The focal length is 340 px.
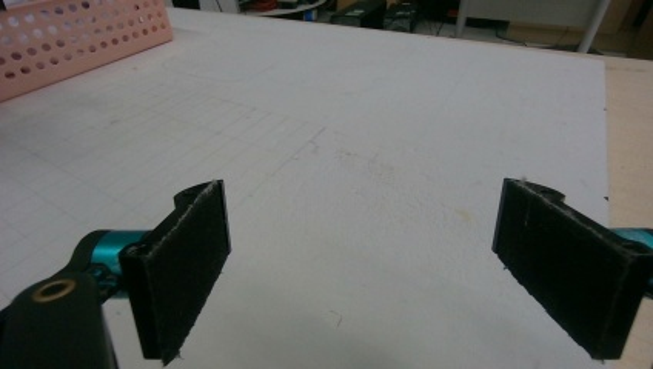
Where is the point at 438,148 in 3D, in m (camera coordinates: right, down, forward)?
(0.084, -0.027, 0.249)

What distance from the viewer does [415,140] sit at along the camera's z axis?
0.259 meters

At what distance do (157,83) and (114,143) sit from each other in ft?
0.410

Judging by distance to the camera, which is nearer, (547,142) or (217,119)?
(547,142)

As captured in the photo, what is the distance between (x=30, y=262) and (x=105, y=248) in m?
0.171

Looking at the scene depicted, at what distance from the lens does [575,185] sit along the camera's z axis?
0.212 meters

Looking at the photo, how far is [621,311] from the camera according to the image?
6.2cm

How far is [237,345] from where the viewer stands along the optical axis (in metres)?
0.146

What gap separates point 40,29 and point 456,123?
447mm

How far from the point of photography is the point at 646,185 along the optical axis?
0.236 meters

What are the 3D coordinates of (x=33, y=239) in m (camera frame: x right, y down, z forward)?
(-0.178, 0.033, 0.202)

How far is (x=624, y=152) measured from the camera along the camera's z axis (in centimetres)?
26.5

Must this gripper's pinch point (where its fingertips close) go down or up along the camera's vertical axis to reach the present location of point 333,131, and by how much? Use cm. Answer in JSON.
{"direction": "up", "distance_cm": 5.0}

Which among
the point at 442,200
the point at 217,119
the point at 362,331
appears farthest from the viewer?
the point at 217,119

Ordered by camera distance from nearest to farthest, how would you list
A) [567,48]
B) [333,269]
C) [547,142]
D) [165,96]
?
1. [333,269]
2. [547,142]
3. [165,96]
4. [567,48]

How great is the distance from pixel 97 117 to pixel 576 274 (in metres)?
0.380

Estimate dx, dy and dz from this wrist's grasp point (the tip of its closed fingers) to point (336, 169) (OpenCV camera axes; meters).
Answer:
(-0.001, -0.017, 0.124)

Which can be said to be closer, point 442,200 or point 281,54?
point 442,200

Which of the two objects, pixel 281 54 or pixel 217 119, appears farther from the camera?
pixel 281 54

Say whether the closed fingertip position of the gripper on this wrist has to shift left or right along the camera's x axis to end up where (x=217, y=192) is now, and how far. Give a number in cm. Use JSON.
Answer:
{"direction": "left", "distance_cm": 3.9}

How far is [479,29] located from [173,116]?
8.420 ft

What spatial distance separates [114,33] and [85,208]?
0.316 metres

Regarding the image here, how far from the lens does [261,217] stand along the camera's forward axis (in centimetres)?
20.5

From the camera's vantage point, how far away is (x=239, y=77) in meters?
0.376

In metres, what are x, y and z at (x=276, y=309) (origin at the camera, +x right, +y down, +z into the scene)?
(-0.023, 0.059, 0.158)

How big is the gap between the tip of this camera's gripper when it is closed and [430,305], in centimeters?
7.7

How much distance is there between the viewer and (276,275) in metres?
0.172
